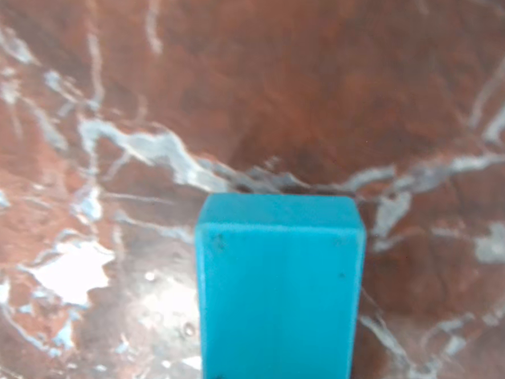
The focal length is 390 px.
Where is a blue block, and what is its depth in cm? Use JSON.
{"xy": [280, 248], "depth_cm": 6.8}
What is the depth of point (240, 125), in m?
0.079
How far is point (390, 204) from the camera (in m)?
0.081
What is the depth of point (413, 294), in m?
0.087
